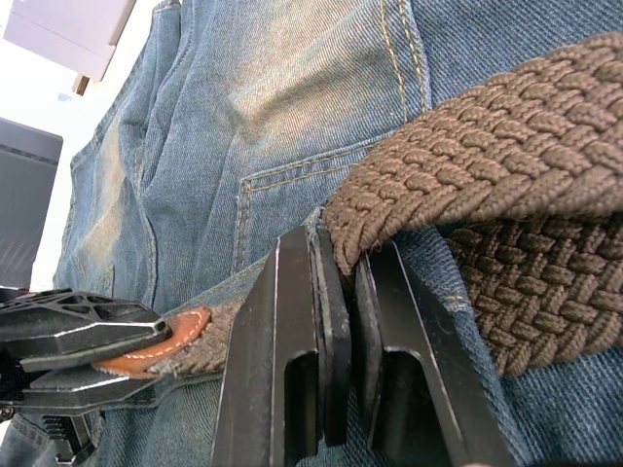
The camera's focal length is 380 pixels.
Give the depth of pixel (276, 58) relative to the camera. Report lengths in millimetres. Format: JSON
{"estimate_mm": 156}
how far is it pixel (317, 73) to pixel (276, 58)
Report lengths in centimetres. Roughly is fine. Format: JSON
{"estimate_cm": 4}
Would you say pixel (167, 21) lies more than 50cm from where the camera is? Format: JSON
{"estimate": false}
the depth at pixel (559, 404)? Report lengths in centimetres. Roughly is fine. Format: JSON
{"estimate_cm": 7}
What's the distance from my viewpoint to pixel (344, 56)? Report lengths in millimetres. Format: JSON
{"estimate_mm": 119}
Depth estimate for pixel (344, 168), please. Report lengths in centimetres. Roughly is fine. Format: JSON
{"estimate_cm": 11}
